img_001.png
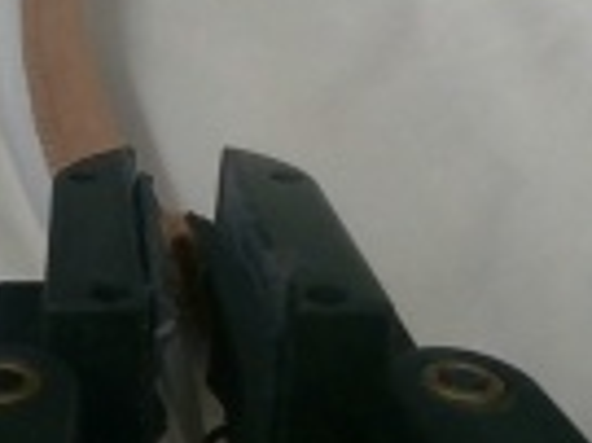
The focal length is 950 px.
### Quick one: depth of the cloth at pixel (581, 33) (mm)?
195 millimeters

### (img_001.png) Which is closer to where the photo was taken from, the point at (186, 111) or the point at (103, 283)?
The point at (103, 283)

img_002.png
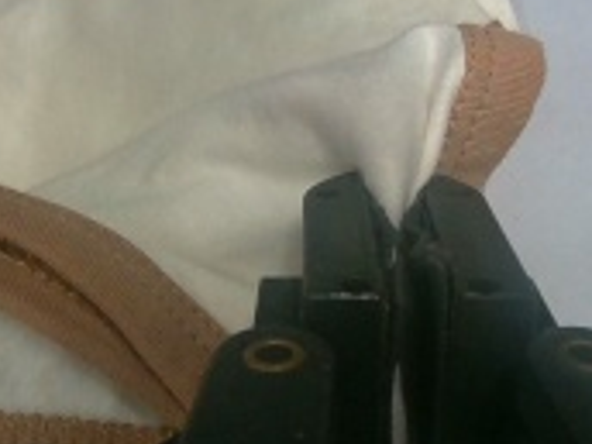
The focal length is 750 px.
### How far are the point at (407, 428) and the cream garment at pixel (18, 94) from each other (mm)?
132 millimeters

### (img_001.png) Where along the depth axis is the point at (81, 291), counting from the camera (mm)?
78 millimeters

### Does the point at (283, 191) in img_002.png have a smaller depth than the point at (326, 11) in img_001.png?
Yep

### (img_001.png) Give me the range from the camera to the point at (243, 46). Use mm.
190 millimeters

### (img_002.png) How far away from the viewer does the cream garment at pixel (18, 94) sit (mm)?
179 millimeters

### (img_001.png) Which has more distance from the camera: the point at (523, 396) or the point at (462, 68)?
The point at (462, 68)

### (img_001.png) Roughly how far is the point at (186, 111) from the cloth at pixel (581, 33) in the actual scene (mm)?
76 millimeters

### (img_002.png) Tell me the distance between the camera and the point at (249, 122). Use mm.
143 millimeters

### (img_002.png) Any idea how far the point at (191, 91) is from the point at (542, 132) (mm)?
79 millimeters

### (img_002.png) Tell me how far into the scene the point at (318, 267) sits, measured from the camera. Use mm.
87 millimeters

